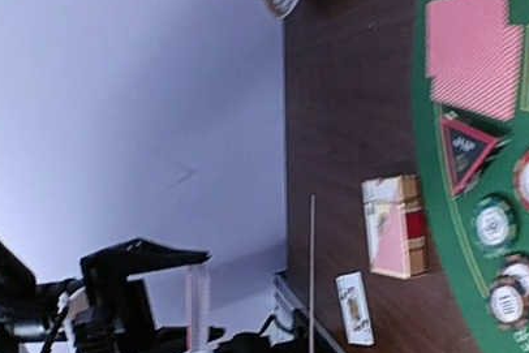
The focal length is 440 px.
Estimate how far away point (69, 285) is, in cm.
33.9
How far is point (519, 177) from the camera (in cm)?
25.8
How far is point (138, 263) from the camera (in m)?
0.329
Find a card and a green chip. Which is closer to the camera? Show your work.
Card: pixel (349, 283), depth: about 52.5 cm
Green chip: pixel (494, 216), depth: about 28.5 cm
Compare the depths: 28.5 < 52.5
Closer: green chip
